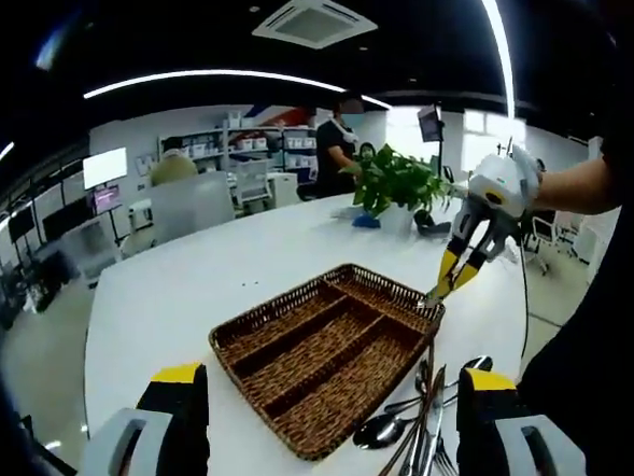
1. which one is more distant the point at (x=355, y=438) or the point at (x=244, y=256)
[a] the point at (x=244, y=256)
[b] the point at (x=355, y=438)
[a] the point at (x=244, y=256)
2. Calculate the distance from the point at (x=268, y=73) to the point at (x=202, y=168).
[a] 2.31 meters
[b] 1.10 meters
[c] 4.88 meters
[a] 2.31 meters
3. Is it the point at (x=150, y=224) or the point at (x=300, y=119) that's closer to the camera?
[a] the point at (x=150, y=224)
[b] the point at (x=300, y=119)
[a] the point at (x=150, y=224)
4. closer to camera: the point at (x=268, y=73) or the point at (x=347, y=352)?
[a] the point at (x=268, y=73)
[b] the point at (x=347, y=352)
[b] the point at (x=347, y=352)
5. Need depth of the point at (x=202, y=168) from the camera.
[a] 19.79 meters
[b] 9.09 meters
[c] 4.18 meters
[c] 4.18 meters
